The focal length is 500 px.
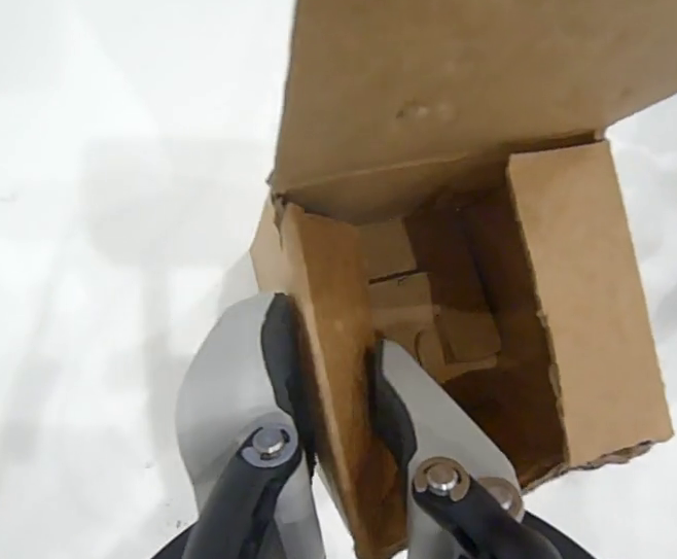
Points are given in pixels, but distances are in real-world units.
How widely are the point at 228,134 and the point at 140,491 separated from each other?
0.12 metres

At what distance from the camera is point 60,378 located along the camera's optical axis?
0.16m

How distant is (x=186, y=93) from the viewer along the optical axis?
0.18 metres

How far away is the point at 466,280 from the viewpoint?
0.453 feet

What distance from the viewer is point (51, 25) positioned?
6.65 inches

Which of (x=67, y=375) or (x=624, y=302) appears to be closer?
(x=624, y=302)

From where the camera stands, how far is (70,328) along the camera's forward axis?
0.16 meters

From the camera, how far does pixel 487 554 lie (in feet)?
0.22

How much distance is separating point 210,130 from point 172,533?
0.14 m

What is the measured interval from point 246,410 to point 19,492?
0.366 feet

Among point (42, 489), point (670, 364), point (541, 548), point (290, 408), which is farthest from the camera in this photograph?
point (670, 364)

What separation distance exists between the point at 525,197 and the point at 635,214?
14.1cm

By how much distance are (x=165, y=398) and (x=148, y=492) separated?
1.27 inches

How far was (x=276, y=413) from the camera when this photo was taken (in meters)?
0.09

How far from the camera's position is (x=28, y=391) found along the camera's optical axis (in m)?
0.16

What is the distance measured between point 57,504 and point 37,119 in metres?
0.12

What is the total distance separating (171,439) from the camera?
166 millimetres

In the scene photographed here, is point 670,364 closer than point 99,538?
No

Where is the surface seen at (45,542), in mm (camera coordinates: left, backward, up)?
(96, -156, -85)

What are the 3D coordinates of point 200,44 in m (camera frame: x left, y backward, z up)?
(0.046, -0.178, 0.077)

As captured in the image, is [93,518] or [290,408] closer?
[290,408]

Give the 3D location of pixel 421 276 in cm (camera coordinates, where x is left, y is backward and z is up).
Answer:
(-2.3, -13.7, 0.1)

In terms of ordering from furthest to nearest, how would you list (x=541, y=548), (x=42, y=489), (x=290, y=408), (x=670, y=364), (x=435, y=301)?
(x=670, y=364) > (x=42, y=489) > (x=435, y=301) > (x=290, y=408) > (x=541, y=548)
